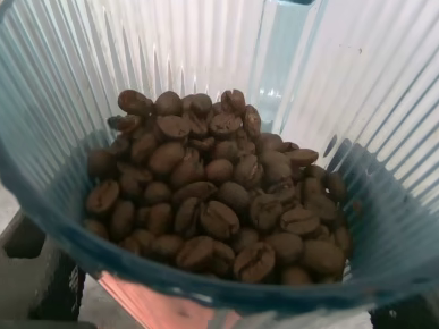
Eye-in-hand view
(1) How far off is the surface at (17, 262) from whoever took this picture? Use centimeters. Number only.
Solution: 7
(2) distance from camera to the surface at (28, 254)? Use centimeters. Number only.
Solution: 8
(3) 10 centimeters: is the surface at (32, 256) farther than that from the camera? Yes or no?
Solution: No.
